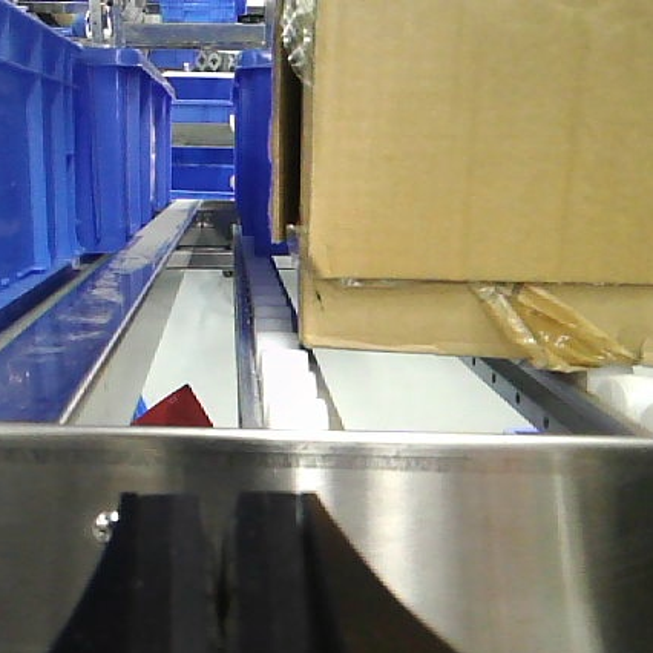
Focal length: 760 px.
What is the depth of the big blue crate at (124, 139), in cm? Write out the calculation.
True size ≈ 17.6 cm
Edges: (124, 49), (124, 244)
Apparent size = 244 − 49 = 195 px
Depth = focal length × true size / apparent size = 760 × 17.6 / 195 = 68.6 cm
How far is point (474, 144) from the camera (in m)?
0.317
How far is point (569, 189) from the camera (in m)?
0.321
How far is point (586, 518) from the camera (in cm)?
20.4
